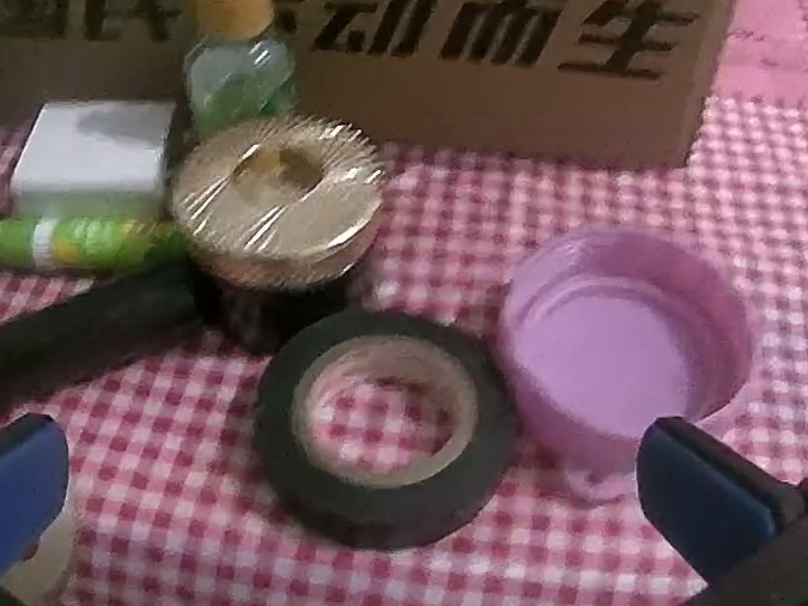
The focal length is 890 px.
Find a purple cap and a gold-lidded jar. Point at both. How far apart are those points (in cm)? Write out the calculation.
Purple cap: pixel (625, 351), depth ≈ 25.3 cm
Gold-lidded jar: pixel (279, 228), depth ≈ 24.0 cm
Difference across the image ≈ 10.6 cm
Depth difference = 25.3 - 24.0 = 1.3 cm
Total distance = √(difference across the image² + depth difference²) = √(10.6² + 1.3²) = 10.7 cm
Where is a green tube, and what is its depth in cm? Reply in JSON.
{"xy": [87, 241], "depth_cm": 27.5}
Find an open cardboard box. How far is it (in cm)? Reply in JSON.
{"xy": [338, 46], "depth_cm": 29.2}
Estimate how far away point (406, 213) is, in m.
0.30
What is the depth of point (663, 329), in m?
0.26
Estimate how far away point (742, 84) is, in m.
0.35
